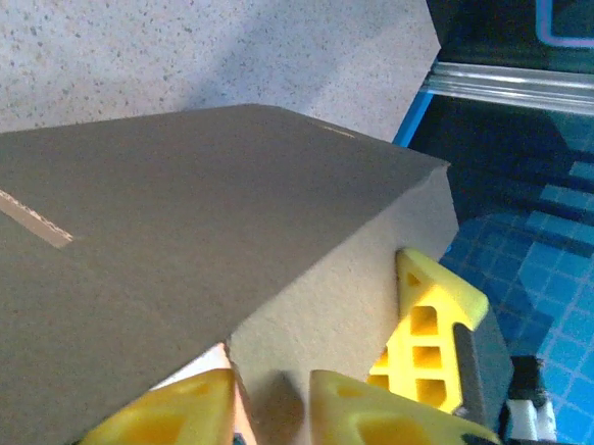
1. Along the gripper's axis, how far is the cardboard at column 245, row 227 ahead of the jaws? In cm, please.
4.2
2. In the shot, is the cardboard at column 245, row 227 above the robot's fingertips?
yes
